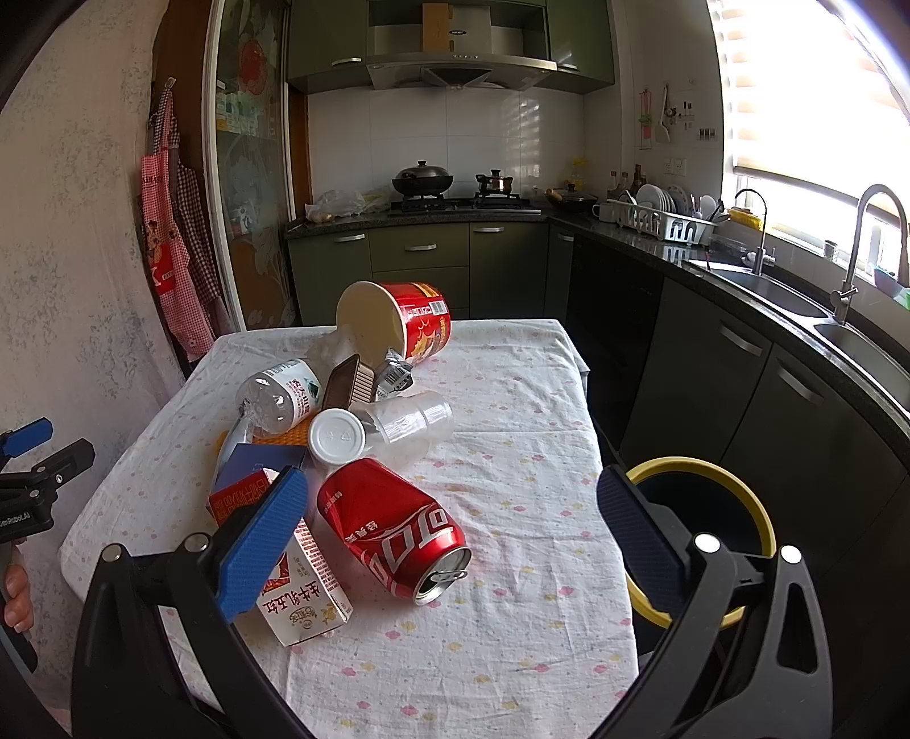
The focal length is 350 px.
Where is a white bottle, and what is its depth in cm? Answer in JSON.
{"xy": [336, 435], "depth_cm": 26.5}
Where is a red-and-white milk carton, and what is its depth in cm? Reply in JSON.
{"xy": [307, 592], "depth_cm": 16.7}
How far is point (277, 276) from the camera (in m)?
1.41
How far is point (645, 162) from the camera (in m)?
1.36
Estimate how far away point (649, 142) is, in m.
1.28
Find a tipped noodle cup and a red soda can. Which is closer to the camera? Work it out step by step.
Tipped noodle cup: pixel (416, 324), depth ≈ 40.8 cm
Red soda can: pixel (393, 529), depth ≈ 21.2 cm
Compare the depths: 21.2 < 40.8
Closer to the camera: red soda can
